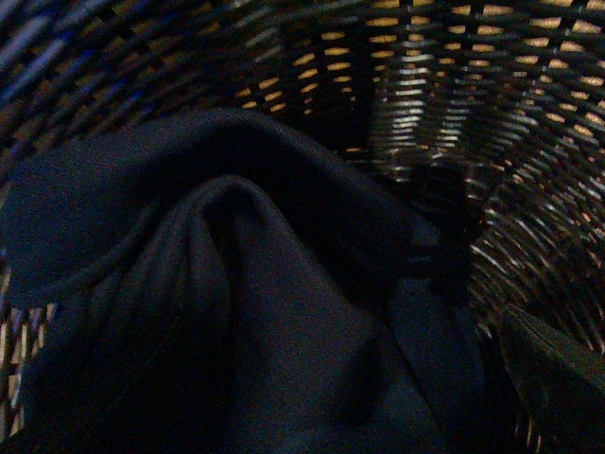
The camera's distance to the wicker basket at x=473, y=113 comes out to 20.7cm.
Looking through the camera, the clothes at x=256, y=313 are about 12.9cm away.
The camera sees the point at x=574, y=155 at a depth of 18.9cm.
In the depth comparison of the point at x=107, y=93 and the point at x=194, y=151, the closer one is the point at x=194, y=151.
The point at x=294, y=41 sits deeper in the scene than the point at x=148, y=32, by 3.5cm.
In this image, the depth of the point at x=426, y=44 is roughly 16.9cm.
